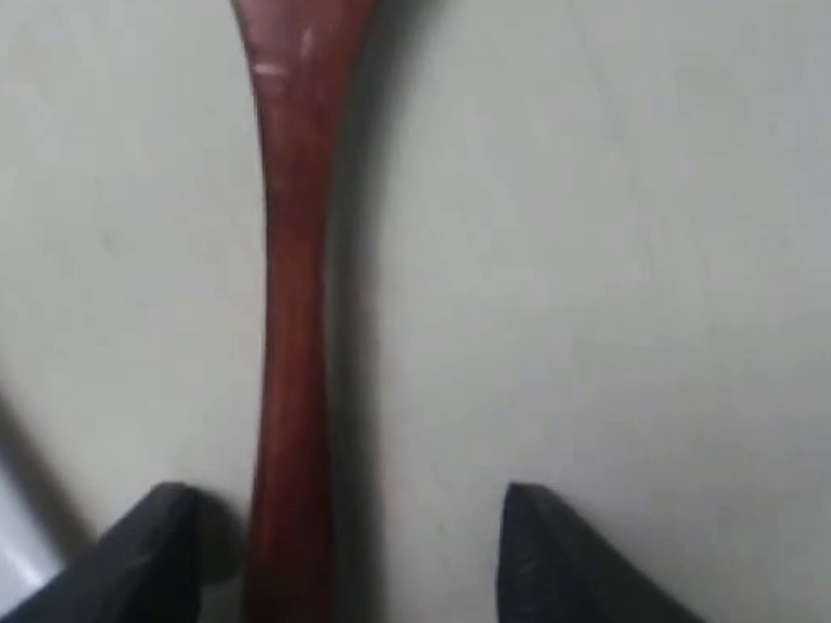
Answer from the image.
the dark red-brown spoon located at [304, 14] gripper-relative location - 6 millimeters to the left, 73 millimeters up, 2 millimeters back.
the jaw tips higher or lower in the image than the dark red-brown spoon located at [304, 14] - Lower.
